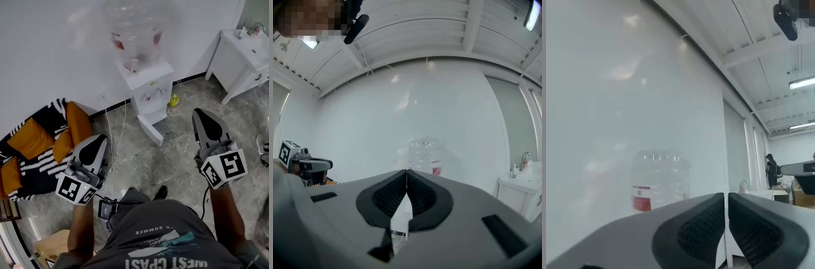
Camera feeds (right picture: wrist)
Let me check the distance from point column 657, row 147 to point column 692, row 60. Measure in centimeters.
Just about 111.5 centimeters.
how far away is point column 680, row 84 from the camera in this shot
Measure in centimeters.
116.3 centimeters from the camera.
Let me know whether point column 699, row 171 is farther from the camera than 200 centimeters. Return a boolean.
False
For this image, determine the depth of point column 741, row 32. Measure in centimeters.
About 118.1 centimeters from the camera.
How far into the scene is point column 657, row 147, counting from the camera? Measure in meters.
It's about 0.877 meters away.
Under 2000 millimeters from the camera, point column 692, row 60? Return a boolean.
True
